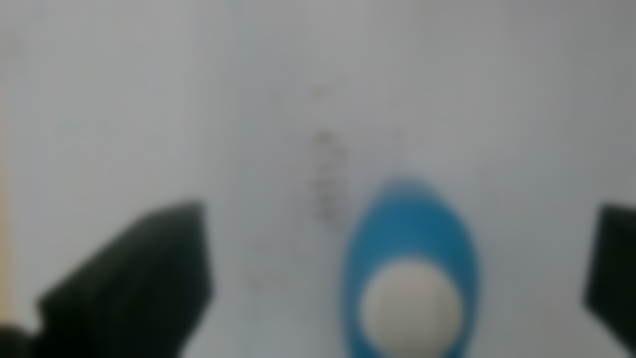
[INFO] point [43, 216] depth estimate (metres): 0.374
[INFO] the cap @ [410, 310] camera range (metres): 0.128
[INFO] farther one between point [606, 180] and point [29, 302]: point [29, 302]
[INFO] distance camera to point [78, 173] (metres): 0.367
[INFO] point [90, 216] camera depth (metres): 0.367
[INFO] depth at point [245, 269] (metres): 0.344
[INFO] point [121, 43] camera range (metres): 0.357
